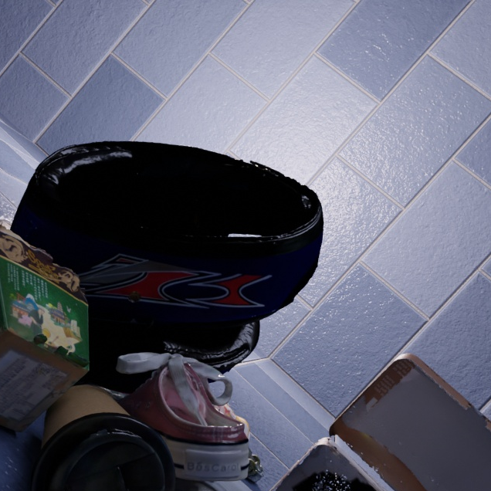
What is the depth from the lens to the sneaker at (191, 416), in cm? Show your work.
Edges: (118, 358), (247, 476)
Actual size parallel to the image plane ~ 14.8 cm
Apparent size = sqrt((247 - 118)**2 + (476 - 358)**2) = 175 px
Focal length ~ 710 px
Depth = focal length * actual size / apparent size = 710 * 14.8 / 175 = 60.0 cm
